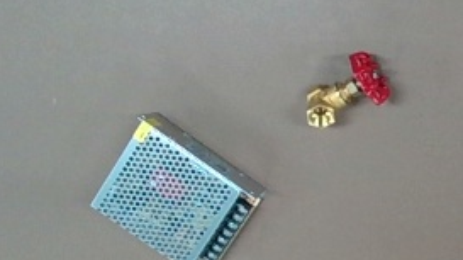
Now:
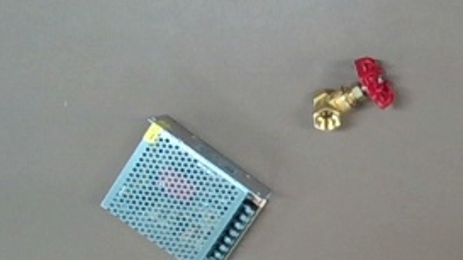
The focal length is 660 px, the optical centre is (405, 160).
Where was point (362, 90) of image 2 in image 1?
[356, 86]
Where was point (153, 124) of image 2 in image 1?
[143, 122]
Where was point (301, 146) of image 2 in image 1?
[295, 144]
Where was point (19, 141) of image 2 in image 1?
[8, 140]
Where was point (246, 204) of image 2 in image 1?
[240, 203]
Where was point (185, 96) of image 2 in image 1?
[176, 92]
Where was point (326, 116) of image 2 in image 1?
[320, 113]
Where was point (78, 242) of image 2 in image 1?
[70, 242]
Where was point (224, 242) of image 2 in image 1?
[218, 242]
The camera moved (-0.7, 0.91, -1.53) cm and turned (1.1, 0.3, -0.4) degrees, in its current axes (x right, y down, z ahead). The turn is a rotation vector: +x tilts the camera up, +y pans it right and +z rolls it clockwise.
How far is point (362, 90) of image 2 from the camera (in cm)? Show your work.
In image 1: (356, 86)
Lens distortion: small
Corrected for the turn = (356, 86) rotated by (-1.1, -0.3, 0.4) degrees = (353, 98)
Shift in x = 353 - 362 = -9 px, too small to triangulate
Estimated depth ~ 60.2 cm
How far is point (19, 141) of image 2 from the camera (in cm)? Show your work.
In image 1: (8, 140)
Lens distortion: too large to triangulate
Estimated depth ~ 65.5 cm
